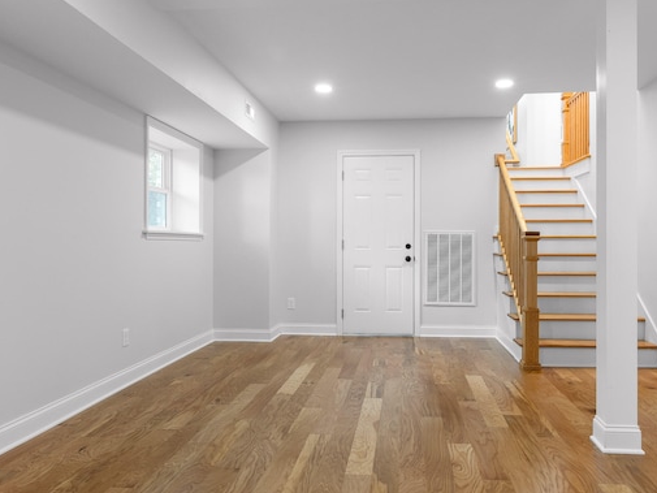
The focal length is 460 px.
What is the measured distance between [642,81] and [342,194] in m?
3.02

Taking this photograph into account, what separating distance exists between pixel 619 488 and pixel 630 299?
0.85 m

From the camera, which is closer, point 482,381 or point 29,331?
point 29,331

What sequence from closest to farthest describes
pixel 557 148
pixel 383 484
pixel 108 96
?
1. pixel 383 484
2. pixel 108 96
3. pixel 557 148

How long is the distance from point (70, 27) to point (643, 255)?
4.40 m

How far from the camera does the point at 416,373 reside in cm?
359

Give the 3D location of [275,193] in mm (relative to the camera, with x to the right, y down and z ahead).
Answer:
(-588, -596, 5201)

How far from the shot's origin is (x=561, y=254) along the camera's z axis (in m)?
4.40

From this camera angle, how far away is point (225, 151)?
16.4ft

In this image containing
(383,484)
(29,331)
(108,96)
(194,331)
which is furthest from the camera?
(194,331)

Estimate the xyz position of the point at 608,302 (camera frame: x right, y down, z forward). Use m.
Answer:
(1.36, 0.27, 2.15)

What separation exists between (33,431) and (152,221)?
6.75ft

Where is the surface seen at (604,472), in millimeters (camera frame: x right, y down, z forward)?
(1223, 1004, 1947)

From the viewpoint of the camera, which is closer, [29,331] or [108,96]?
[29,331]

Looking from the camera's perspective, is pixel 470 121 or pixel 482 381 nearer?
pixel 482 381

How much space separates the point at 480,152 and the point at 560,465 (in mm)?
3660

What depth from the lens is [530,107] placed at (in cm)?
716

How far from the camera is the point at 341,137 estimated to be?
5244 millimetres

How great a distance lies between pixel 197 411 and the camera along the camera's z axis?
9.37ft

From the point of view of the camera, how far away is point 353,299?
5203 mm

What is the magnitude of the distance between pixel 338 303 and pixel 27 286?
3173 mm

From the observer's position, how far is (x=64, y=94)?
9.37 ft

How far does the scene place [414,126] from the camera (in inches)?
202
